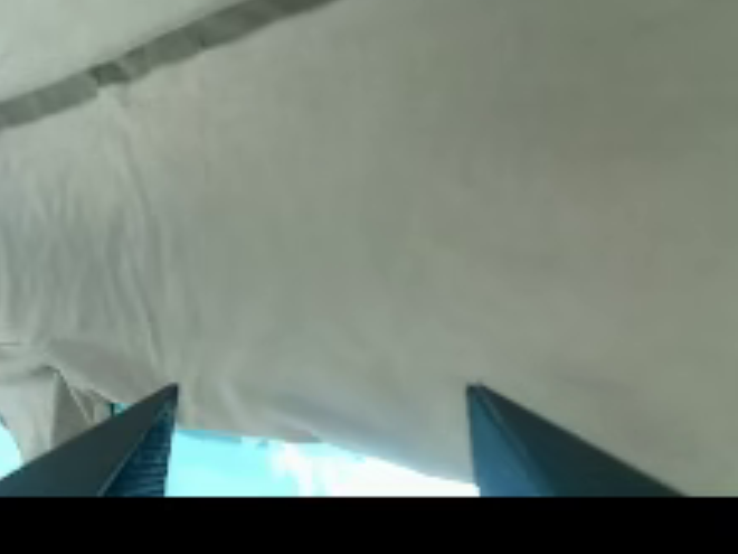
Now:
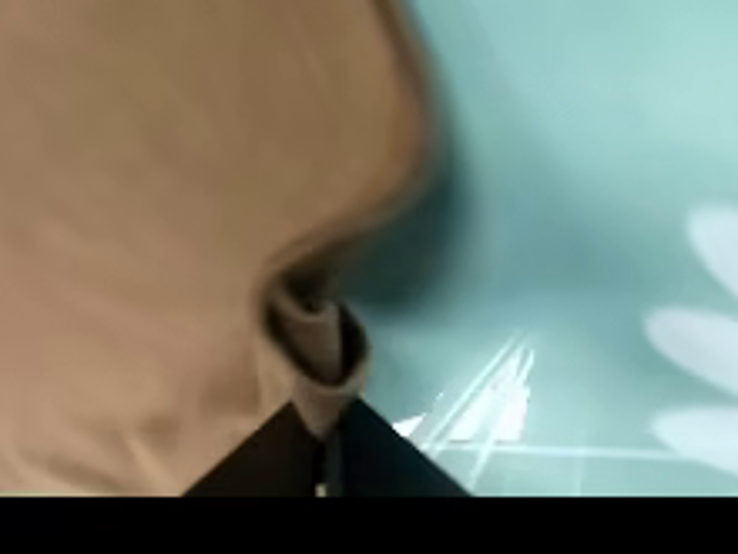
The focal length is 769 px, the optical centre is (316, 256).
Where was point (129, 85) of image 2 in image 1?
[580, 67]
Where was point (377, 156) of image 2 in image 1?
out of view
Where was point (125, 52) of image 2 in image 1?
[594, 37]
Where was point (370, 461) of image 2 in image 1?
on the gripper
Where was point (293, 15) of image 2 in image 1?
out of view
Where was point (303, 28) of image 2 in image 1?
out of view
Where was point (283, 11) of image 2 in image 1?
out of view
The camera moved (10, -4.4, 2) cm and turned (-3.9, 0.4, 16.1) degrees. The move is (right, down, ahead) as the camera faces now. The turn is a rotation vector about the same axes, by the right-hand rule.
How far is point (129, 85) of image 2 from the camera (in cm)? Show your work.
Match in image 1: (580, 67)
Lens distortion: small
Without the rotation = (580, 67) rotated by (3.9, -0.4, -16.1) degrees = (509, -55)
Disparity in x = 509 − 129 = 380 px
Pixels from centre = 509 − 316 = 193 px
Depth = (focal length × move right − pixels from centre × move ahead) ÷ disparity = (769 × 10 − 193 × 2) ÷ 380 = (7690 − 386) ÷ 380 = 7304 ÷ 380 = 19.2 cm
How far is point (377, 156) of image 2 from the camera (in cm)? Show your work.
Match in image 1: out of view, so can't triangulate
Depth ≈ 16.2 cm
